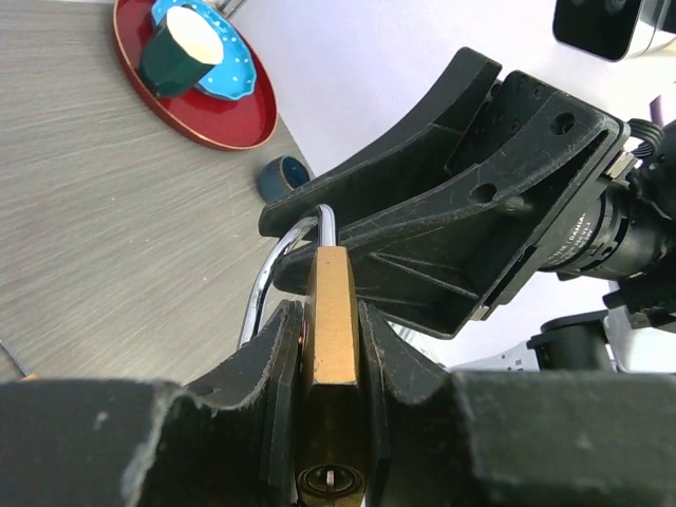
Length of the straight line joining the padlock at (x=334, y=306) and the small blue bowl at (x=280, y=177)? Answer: approximately 604 mm
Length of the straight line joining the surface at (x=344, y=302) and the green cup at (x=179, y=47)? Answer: approximately 545 mm
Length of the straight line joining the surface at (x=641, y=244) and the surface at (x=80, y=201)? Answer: approximately 533 mm
